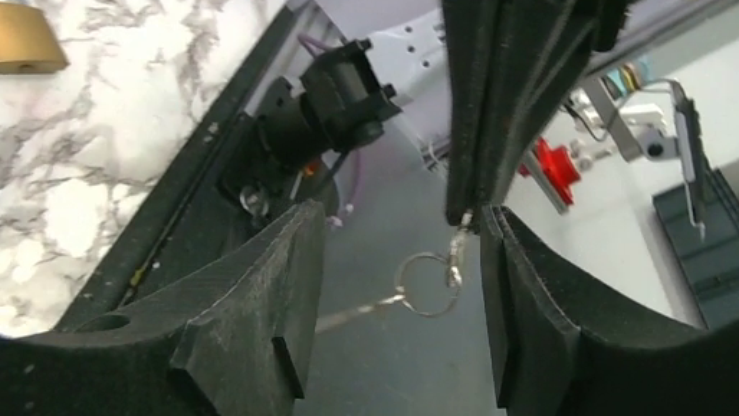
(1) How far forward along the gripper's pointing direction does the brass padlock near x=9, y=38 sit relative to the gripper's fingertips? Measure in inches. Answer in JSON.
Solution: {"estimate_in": 8.0}
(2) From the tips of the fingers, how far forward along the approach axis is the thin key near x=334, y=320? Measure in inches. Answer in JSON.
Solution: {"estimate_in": 5.2}
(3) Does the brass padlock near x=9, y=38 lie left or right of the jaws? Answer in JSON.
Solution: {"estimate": "left"}
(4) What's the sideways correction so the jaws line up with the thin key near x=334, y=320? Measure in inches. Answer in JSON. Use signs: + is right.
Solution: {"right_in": -3.2}
